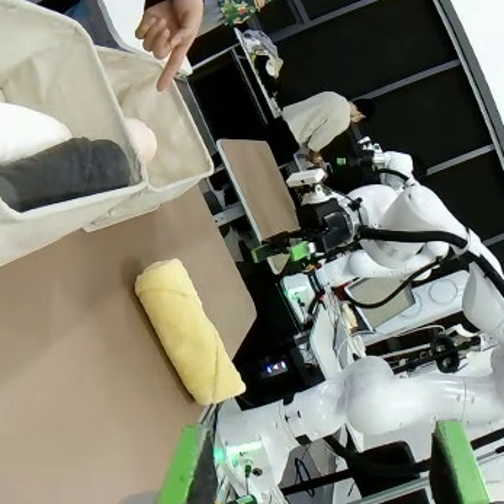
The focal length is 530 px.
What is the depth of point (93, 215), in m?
0.508
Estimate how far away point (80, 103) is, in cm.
54.1
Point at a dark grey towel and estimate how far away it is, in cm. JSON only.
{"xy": [77, 169], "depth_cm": 46.2}
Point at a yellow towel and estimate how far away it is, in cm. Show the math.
Pixel: (193, 344)
Edges: (153, 264), (221, 400)
Size in pixels = √((221 - 153)² + (400 - 264)²) = 152 px
Real size ≈ 21.4 cm
Depth = focal length · real size / size in pixels = 530 · 21.4 / 152 = 74.6 cm
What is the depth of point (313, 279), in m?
2.156
